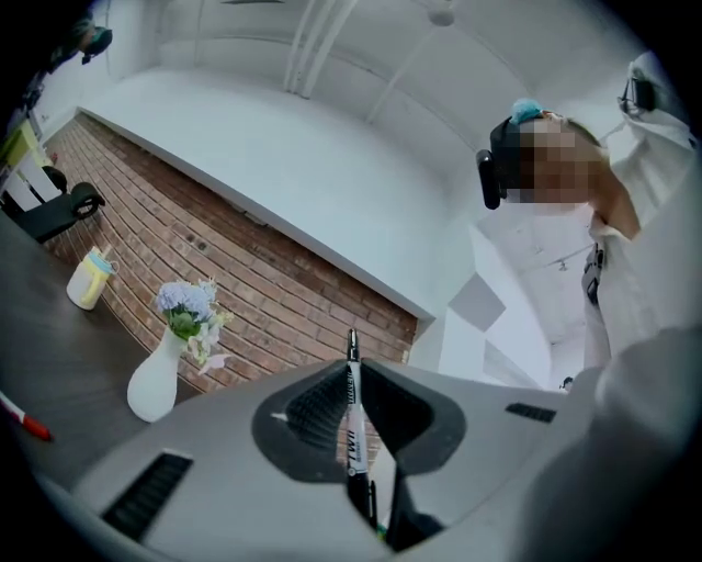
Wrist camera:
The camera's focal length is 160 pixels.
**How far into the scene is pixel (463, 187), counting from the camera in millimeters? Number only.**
1287

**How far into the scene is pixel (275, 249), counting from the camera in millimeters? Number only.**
668

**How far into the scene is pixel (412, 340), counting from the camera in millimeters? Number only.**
829

